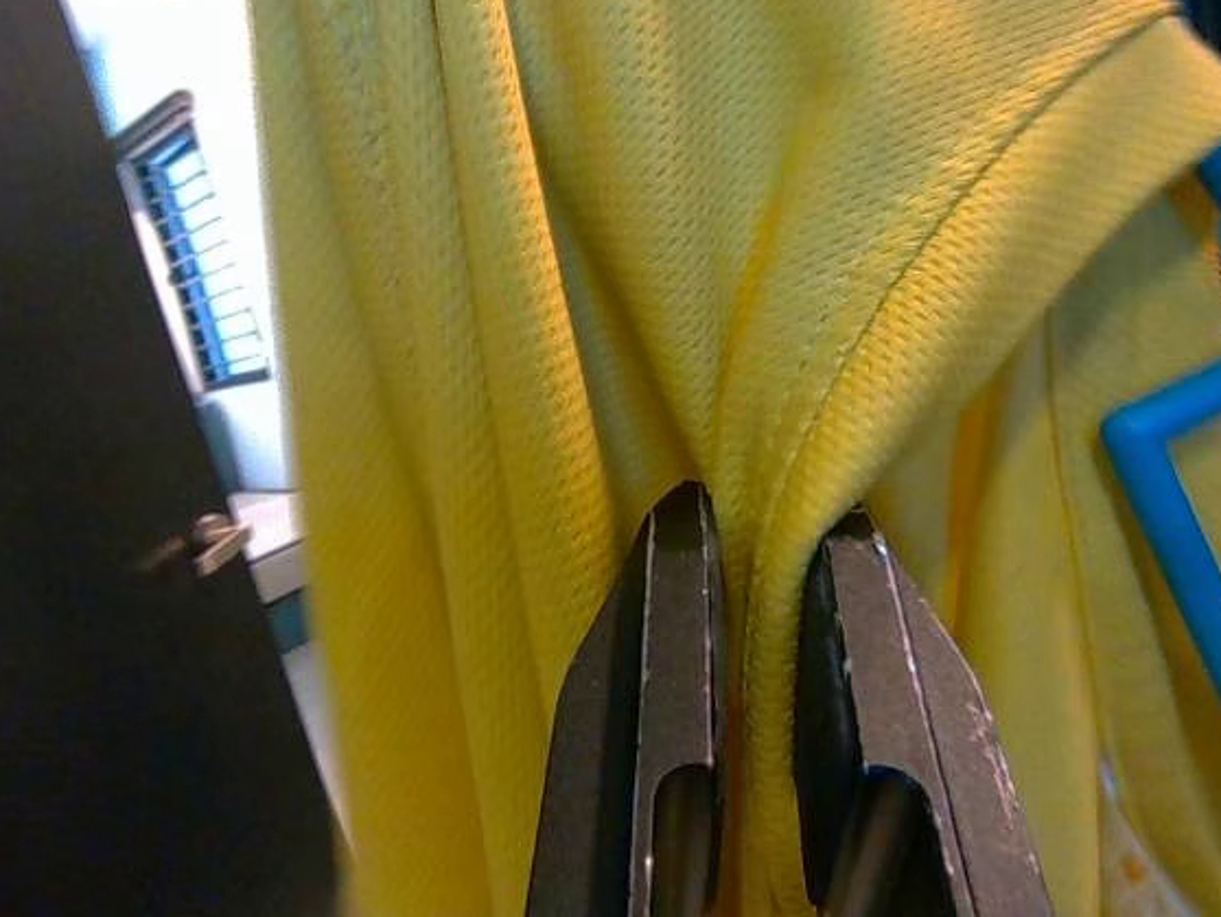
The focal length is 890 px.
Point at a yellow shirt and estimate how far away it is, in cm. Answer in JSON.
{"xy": [635, 261], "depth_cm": 10.3}
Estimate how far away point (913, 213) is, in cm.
8.8
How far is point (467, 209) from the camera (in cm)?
10.0
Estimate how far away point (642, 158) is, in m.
0.102
